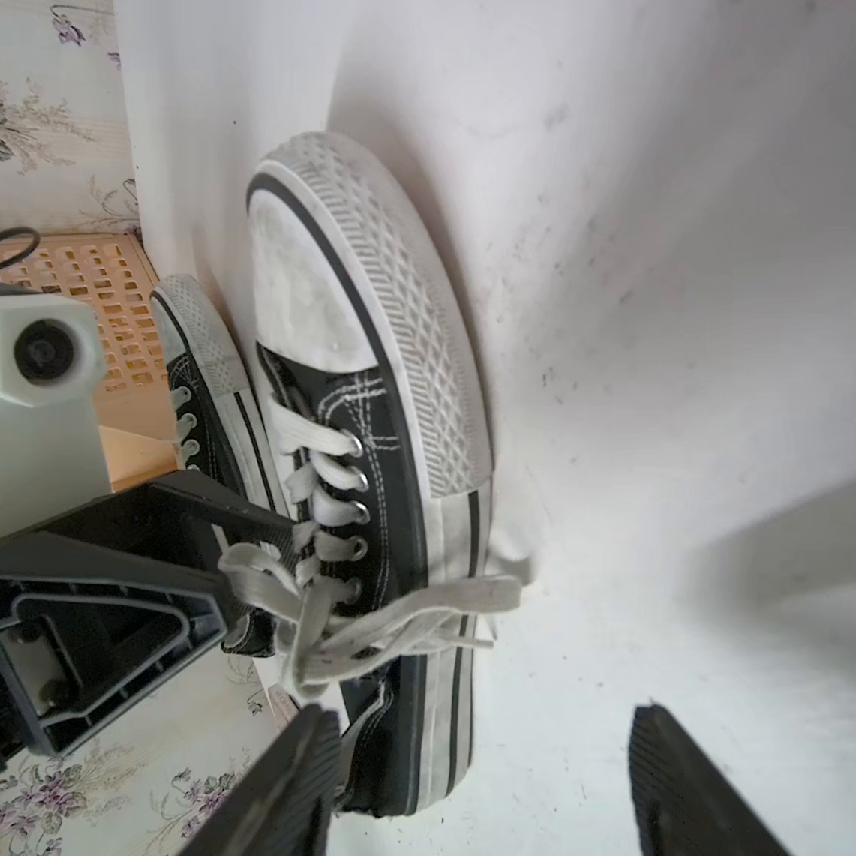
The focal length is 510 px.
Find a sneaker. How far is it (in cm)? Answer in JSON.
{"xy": [346, 358], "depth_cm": 13.6}
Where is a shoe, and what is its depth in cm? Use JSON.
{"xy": [221, 437], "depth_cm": 33.2}
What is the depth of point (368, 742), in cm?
22.2
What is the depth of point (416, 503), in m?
0.14
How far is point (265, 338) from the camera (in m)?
0.16
